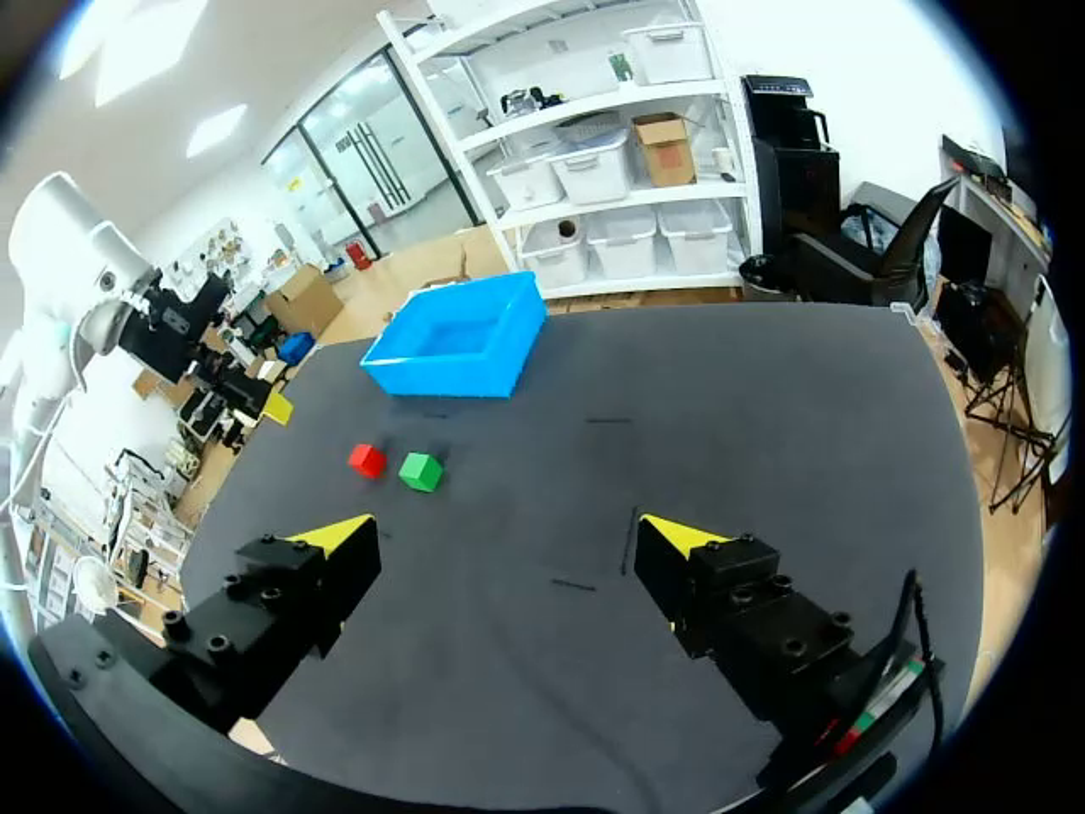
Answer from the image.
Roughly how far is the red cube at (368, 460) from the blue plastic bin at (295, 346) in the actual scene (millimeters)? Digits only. 3045
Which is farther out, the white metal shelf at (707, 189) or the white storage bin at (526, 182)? white storage bin
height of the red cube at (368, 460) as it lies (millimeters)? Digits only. 27
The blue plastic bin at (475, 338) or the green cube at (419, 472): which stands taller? blue plastic bin
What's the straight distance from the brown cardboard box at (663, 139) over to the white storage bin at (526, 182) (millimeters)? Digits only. 602
